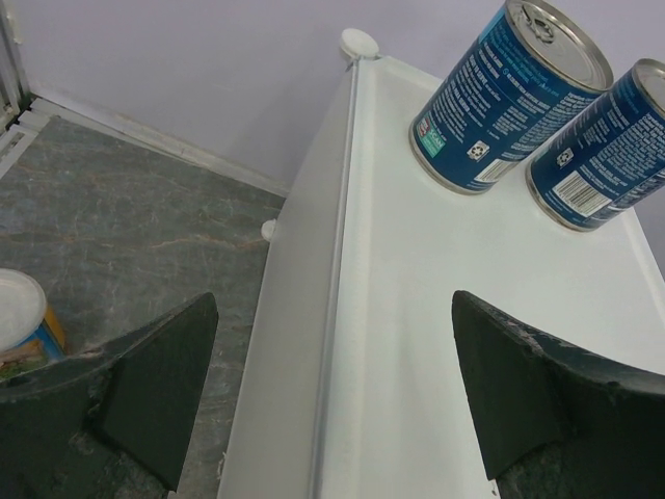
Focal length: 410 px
Imagine a barrier running down the left edge of the frame. Which would be nearer to it sideways, the grey-white lid @ (548, 31) or the translucent white lid @ (22, 295)?
the translucent white lid
If the gripper's lateral error is its position minus the translucent white lid @ (22, 295)'s, with rightward positive in the camera view, is that error positive or negative?
positive
In a left-right mirrored copy of this photo, which side shows the grey-white lid @ (548, 31), right or left?
left
